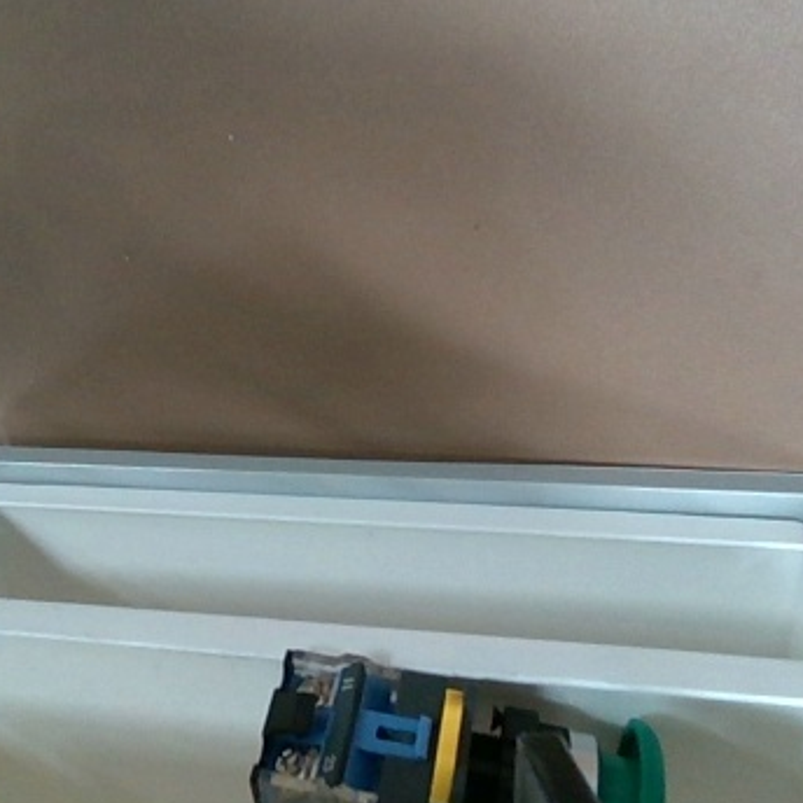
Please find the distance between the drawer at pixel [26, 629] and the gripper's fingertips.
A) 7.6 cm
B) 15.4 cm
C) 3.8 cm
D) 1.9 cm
A)
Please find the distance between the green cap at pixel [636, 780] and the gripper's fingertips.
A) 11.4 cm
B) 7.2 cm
B)
